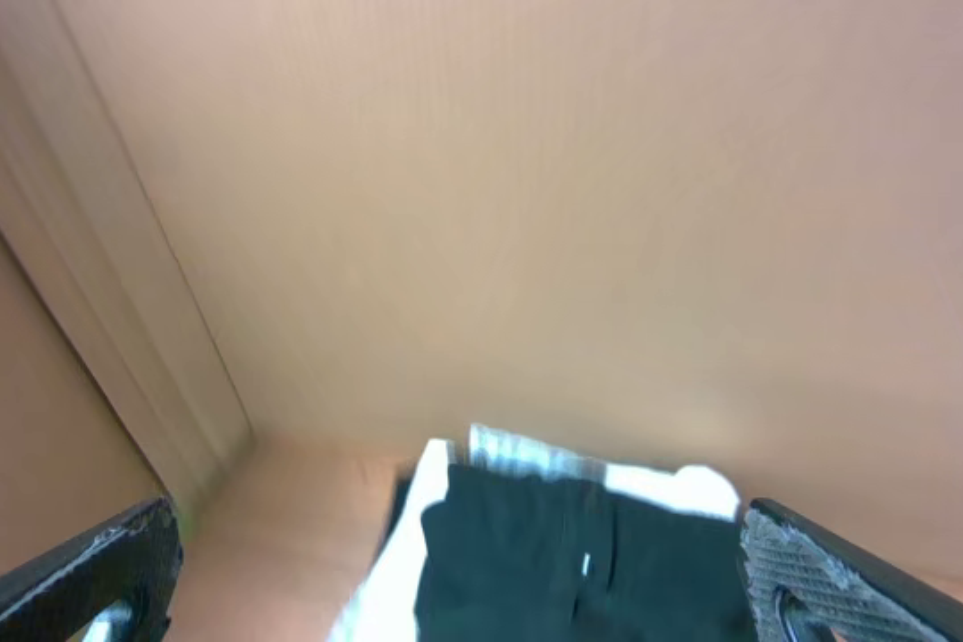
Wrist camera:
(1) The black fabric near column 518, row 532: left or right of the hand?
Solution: Right.
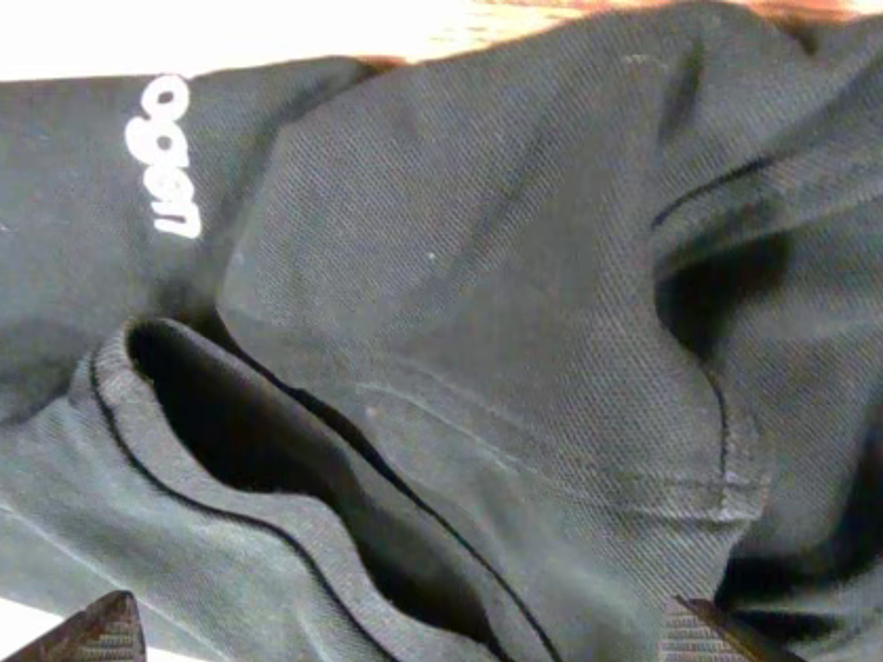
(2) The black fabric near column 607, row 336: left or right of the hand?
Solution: Right.
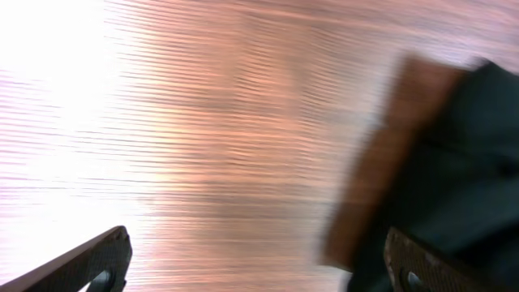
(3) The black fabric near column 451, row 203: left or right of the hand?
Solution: Right.
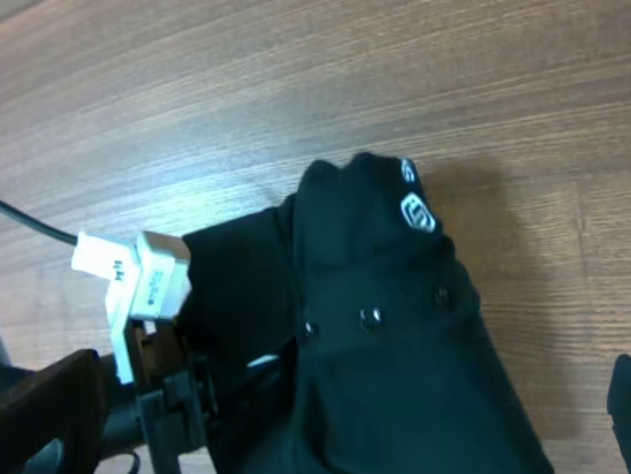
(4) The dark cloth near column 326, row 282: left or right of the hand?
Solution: Left.
